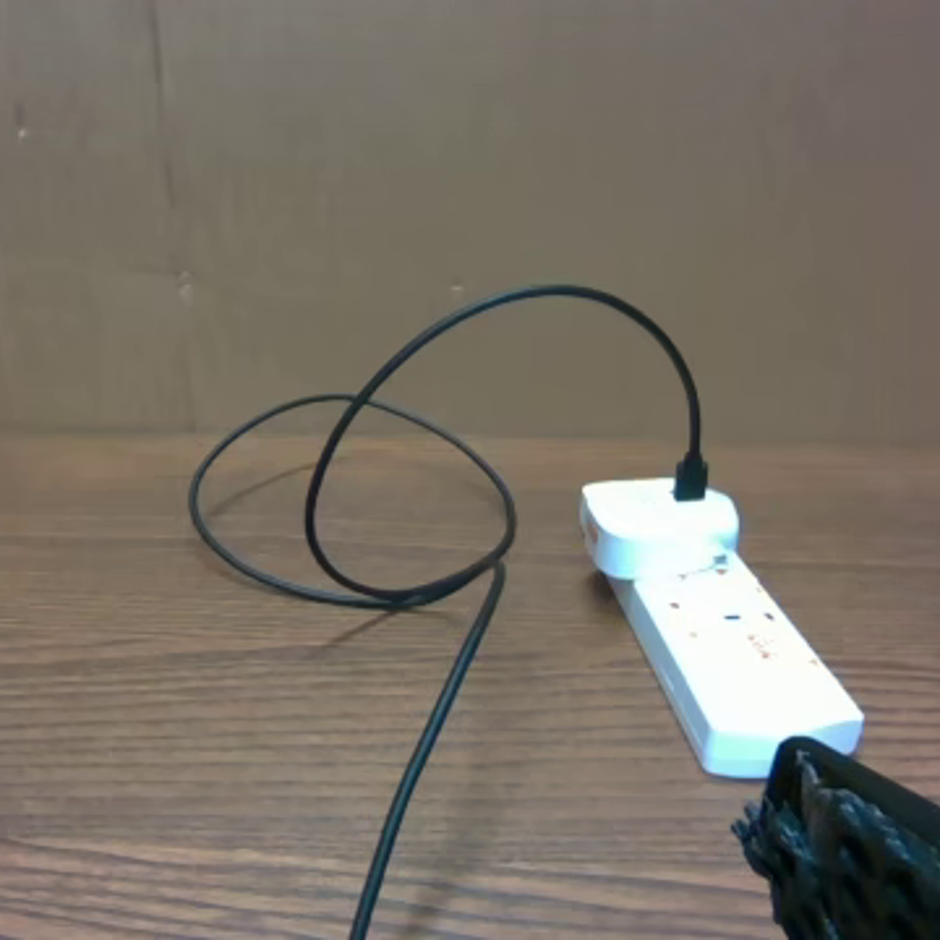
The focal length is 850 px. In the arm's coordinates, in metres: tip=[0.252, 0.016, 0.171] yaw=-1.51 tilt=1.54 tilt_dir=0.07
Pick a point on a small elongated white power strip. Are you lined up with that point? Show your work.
Small elongated white power strip: at (755, 685)
Spot straight below the gripper: below the image
Error right in the image: about 0.156 m
Error up in the image: about 0.197 m
Image right, in the arm's axes = (cos(yaw), sin(yaw)) = (cos(-1.51), sin(-1.51)) = (0.061, -0.998)
Image up, in the arm's axes = (-sin(yaw), cos(yaw)) = (0.998, 0.061)
Move = error right * image right + error up * image up = 0.156 * (0.061, -0.998) + 0.197 * (0.998, 0.061) = (0.206, -0.144) m
New position = tip + move = (0.252, 0.016) + (0.206, -0.144) = (0.458, -0.128) m
Distance to move = sqrt(0.206^2 + (-0.144)^2) = 0.251 m
Lined up (within 0.02 m)? 0.251 >= 0.02, so no
